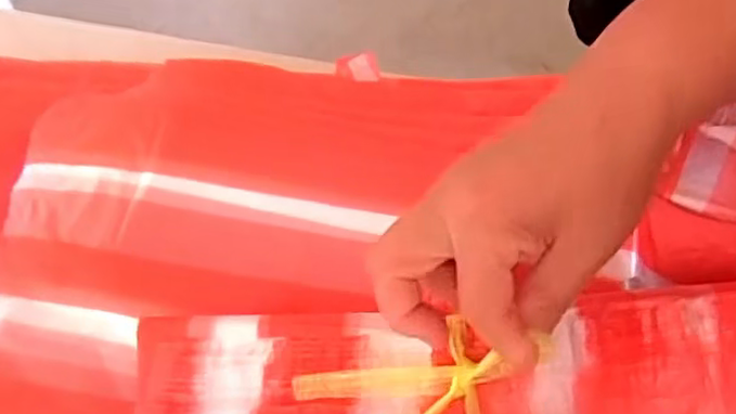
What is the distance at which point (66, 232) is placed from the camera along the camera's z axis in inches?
15.91

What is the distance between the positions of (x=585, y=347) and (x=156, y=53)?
13.60 inches

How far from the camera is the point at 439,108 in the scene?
0.410 meters

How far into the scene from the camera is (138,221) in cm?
39.7

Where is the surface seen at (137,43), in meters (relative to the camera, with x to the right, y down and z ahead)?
(-0.149, -0.107, 0.519)

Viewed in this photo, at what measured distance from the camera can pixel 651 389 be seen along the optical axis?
0.306 meters

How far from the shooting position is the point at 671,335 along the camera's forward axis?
316mm

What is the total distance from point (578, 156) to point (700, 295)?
0.371 feet

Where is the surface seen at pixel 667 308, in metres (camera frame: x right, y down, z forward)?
(0.143, 0.048, 0.328)

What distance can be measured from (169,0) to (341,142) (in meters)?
0.726

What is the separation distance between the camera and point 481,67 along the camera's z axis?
944 millimetres

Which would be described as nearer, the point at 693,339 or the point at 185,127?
the point at 693,339

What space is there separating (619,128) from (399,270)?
0.107 metres

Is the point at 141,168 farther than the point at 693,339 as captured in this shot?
Yes

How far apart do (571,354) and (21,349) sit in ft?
0.877

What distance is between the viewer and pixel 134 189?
401 millimetres

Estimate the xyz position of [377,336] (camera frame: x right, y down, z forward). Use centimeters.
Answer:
(0.6, 6.0, 33.6)

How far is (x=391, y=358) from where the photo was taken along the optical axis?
1.073 feet

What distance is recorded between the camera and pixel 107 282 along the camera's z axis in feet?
1.277

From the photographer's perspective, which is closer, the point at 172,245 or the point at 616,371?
the point at 616,371

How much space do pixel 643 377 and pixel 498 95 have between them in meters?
0.179
